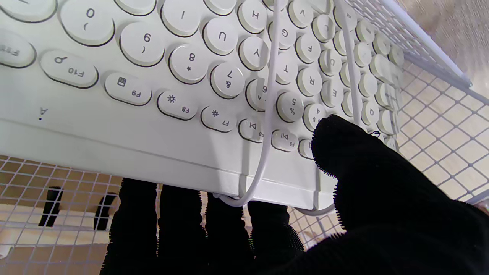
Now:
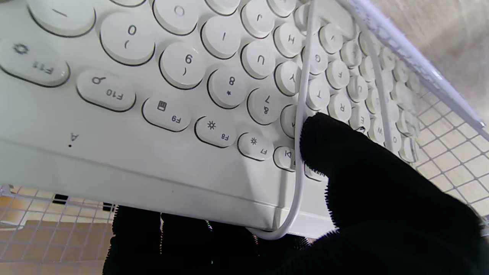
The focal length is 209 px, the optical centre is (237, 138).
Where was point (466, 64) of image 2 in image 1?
[443, 39]
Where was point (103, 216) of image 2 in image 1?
[95, 236]
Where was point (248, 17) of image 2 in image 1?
out of view
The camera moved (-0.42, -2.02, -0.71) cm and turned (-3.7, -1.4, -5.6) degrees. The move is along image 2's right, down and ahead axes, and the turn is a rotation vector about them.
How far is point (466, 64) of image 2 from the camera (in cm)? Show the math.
In image 1: (443, 39)
Lens distortion: too large to triangulate
Depth ≈ 21.4 cm
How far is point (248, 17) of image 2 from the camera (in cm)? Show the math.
In image 1: out of view, so can't triangulate
Depth ≈ 8.7 cm
